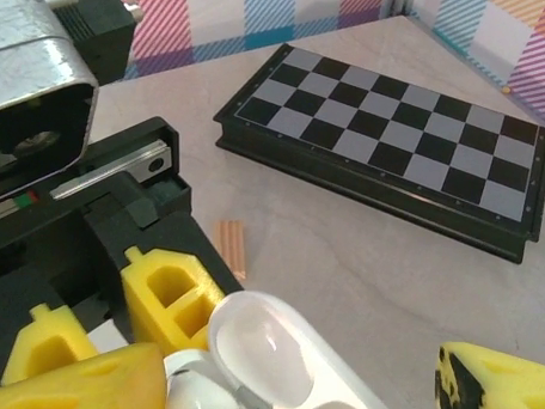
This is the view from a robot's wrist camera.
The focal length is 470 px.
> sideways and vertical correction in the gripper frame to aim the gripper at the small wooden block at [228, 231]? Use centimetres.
6.6 cm left, 16.6 cm down
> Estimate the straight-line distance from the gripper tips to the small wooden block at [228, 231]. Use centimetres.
about 37.1 cm
